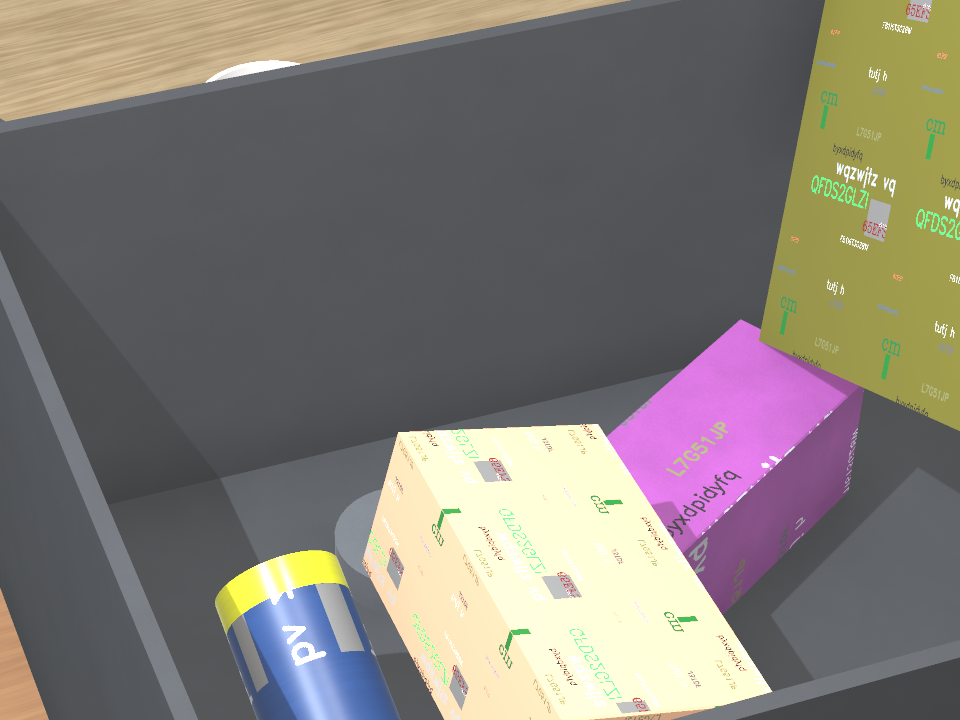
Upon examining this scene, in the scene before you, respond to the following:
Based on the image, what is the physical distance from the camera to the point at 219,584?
4.179 feet

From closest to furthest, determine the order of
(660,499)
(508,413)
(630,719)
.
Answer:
1. (630,719)
2. (660,499)
3. (508,413)

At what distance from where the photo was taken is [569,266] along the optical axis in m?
1.326

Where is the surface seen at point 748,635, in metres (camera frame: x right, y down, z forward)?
(0.118, 0.121, 1.259)

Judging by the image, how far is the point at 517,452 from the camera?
1.131 metres

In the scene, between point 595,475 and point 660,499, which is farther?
point 660,499

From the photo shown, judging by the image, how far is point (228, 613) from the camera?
45.23 inches

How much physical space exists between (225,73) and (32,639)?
1.166ft

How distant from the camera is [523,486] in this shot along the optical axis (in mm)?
1113

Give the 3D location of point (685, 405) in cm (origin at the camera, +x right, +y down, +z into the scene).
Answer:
(9.1, 2.0, 127.0)

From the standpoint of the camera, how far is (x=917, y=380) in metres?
1.176

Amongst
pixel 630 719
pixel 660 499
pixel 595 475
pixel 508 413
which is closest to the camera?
pixel 630 719

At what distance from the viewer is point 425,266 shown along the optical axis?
129.2 centimetres

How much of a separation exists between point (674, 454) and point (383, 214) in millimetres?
166

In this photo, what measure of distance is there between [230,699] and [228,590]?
9.0 centimetres

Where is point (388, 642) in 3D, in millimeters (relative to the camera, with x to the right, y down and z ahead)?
(-40, 123, 1250)

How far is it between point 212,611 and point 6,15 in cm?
182.9

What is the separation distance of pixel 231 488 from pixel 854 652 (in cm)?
29.5

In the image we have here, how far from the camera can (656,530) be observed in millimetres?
1110

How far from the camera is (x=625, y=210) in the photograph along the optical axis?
1.317 metres

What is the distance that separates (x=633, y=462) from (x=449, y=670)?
18.8cm

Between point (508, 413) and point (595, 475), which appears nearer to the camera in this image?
point (595, 475)
